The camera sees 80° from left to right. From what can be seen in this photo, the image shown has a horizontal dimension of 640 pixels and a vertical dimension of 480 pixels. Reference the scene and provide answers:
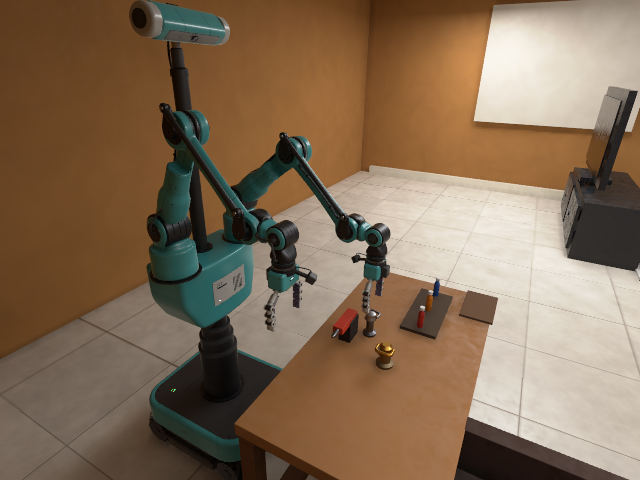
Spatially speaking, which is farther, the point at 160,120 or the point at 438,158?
the point at 438,158

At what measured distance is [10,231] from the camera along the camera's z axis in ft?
7.01

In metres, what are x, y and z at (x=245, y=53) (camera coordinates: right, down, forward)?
(-0.684, -1.711, 3.484)

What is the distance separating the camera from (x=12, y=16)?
1.95m

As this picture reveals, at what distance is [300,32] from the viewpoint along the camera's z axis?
4.17 meters

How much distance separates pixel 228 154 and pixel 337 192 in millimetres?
2112

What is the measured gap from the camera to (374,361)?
4.018 feet

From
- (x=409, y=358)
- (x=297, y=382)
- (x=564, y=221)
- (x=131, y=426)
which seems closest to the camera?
(x=297, y=382)

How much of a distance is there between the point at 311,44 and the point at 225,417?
13.548 ft

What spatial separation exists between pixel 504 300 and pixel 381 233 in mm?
2140

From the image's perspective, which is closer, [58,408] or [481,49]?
[58,408]

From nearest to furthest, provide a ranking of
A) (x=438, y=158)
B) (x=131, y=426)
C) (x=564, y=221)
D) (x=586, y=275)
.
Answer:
1. (x=131, y=426)
2. (x=586, y=275)
3. (x=564, y=221)
4. (x=438, y=158)

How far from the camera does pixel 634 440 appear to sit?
1.79 m

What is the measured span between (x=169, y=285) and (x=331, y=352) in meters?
0.61

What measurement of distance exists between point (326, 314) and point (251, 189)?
1.48 m

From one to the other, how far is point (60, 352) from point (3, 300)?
0.43 m

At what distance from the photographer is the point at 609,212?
10.725 ft

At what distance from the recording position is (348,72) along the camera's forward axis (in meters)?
5.37

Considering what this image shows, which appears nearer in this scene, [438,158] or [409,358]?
[409,358]

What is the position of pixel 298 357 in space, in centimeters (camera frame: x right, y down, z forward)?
(-7.0, 38.3, 123.7)

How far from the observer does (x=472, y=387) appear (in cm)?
113.0

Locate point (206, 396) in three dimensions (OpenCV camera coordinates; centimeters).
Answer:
(-50.4, 69.5, 168.5)

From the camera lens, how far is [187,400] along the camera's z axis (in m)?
1.67
